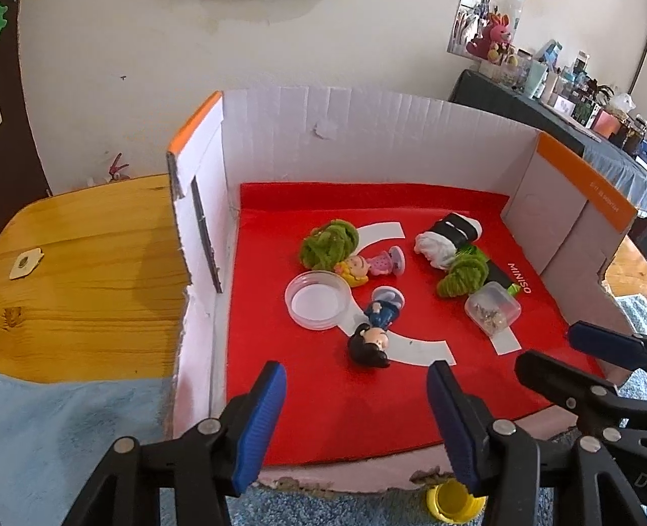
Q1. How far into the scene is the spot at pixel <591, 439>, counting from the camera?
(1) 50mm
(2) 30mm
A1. 1

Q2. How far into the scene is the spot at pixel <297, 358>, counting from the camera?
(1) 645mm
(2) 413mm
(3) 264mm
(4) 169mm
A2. 4

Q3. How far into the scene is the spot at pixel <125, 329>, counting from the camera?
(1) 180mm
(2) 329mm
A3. 1

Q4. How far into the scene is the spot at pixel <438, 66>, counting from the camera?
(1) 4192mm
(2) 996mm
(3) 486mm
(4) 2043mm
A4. 2

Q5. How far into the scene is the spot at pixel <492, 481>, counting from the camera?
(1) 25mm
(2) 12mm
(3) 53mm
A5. 3

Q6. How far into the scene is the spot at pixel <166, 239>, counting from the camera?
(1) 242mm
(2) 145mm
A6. 1

